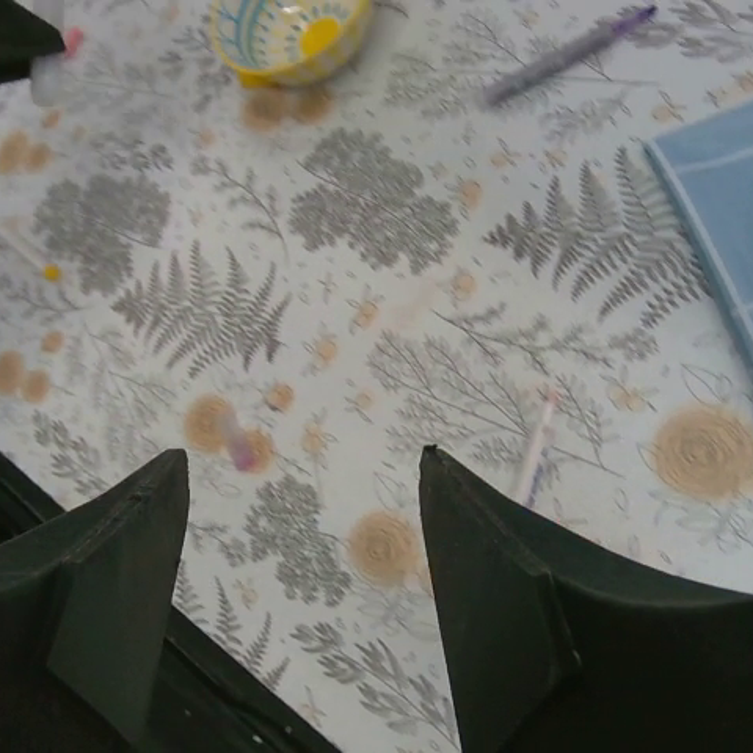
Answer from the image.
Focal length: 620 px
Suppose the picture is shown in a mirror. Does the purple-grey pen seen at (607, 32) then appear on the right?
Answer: No.
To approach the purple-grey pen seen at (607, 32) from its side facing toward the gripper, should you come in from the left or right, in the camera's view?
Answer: Left.
